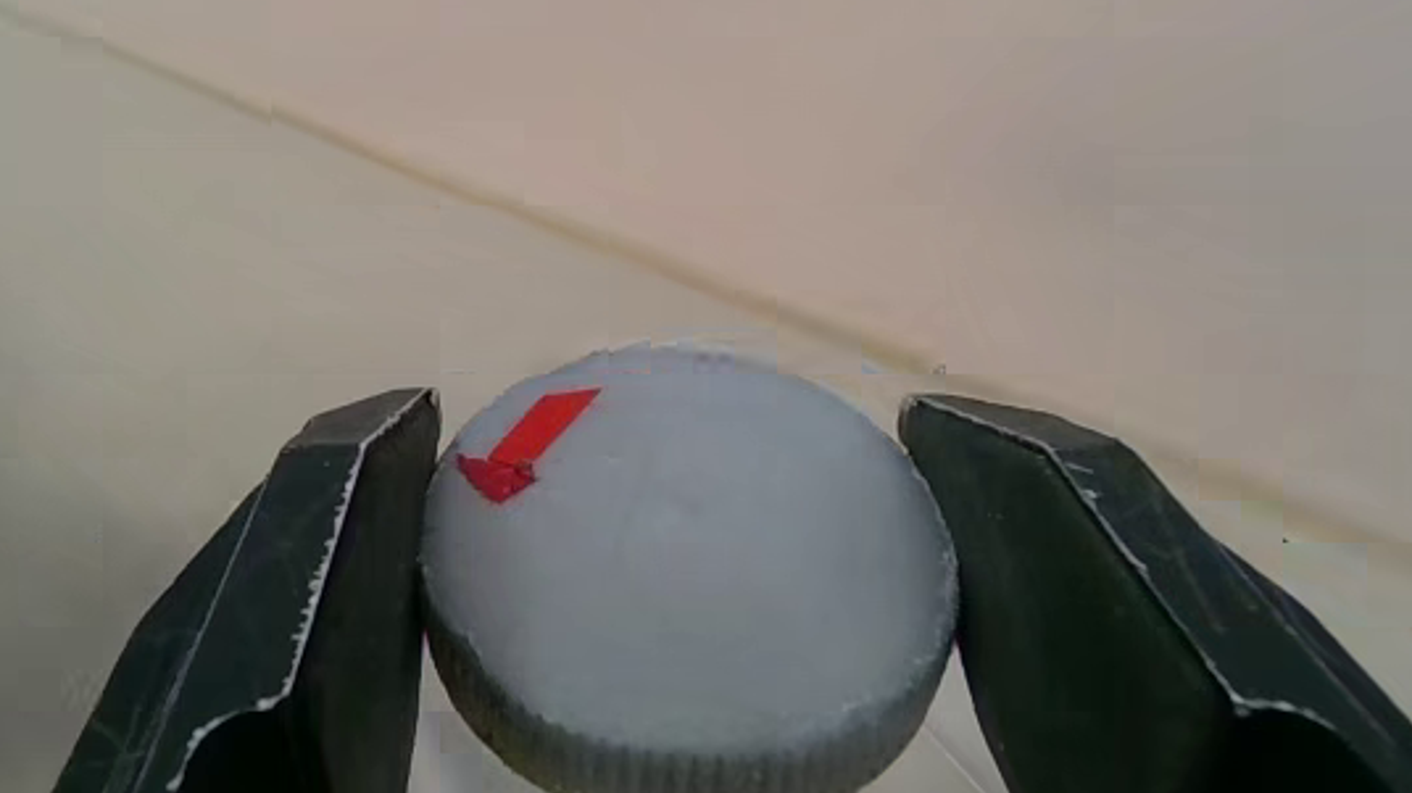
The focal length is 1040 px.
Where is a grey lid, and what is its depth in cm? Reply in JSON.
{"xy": [694, 628], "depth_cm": 7.8}
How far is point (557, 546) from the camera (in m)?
0.084
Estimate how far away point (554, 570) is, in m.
0.082
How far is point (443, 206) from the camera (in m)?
0.378
